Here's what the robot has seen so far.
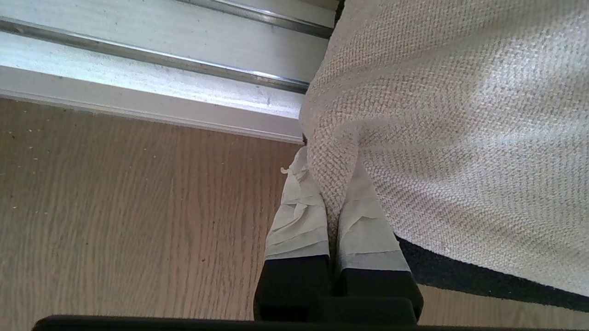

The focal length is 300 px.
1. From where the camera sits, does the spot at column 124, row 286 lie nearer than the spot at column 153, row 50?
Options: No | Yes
No
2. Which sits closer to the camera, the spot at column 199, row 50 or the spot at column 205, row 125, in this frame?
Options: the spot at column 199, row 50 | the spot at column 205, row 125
the spot at column 199, row 50
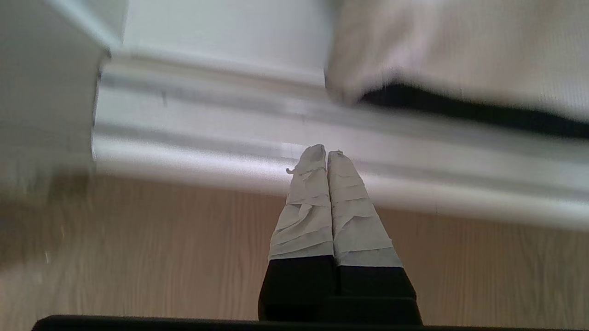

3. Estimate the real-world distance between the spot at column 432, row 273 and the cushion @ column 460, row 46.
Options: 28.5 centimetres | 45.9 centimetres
28.5 centimetres
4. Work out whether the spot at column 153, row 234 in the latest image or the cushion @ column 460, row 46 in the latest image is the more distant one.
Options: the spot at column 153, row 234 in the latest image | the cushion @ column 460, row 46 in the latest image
the spot at column 153, row 234 in the latest image
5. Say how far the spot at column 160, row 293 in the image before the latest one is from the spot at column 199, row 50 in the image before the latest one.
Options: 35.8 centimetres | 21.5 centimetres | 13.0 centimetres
21.5 centimetres
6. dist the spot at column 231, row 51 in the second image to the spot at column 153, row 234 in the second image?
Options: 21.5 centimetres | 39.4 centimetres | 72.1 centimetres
21.5 centimetres
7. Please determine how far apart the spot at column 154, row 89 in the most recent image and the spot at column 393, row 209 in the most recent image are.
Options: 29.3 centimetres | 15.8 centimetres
29.3 centimetres
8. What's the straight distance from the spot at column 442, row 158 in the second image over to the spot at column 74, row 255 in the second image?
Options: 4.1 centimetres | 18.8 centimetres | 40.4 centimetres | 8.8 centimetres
40.4 centimetres
